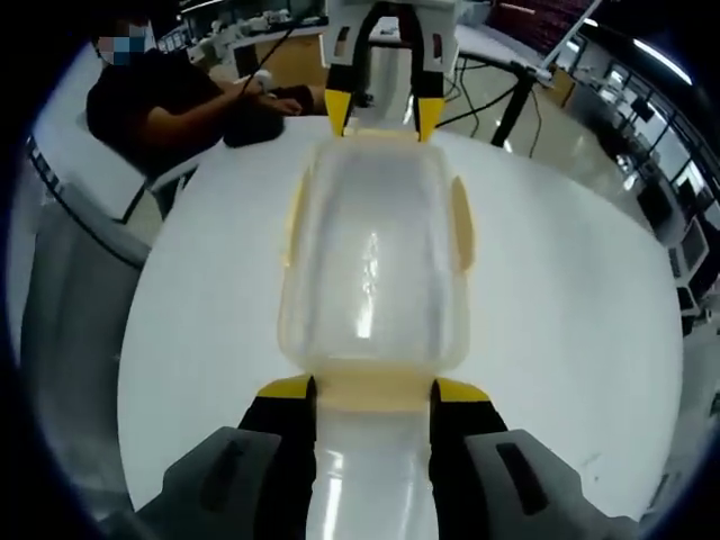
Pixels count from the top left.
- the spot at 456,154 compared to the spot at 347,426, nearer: the spot at 347,426
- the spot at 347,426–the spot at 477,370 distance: 0.11 m
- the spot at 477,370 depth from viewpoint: 0.17 m
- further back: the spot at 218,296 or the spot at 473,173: the spot at 473,173
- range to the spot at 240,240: 0.21 m
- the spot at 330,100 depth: 0.14 m
